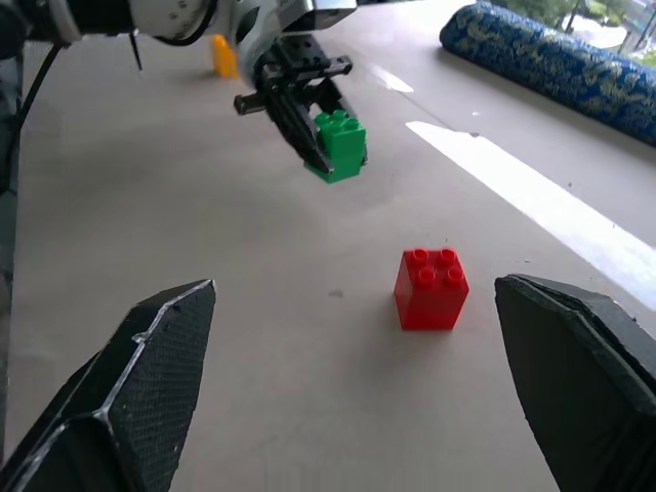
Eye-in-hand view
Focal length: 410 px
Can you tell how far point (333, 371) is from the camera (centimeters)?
Somewhere near 21.3 centimetres.
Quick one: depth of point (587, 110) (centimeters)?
That's 48.4 centimetres.
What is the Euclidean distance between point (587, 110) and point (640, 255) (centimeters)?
About 28.0 centimetres apart.
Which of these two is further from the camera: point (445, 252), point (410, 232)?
Point (410, 232), by depth.
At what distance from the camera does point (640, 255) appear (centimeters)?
Around 28.5 centimetres.
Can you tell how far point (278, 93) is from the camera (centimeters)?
Roughly 28.3 centimetres from the viewpoint.
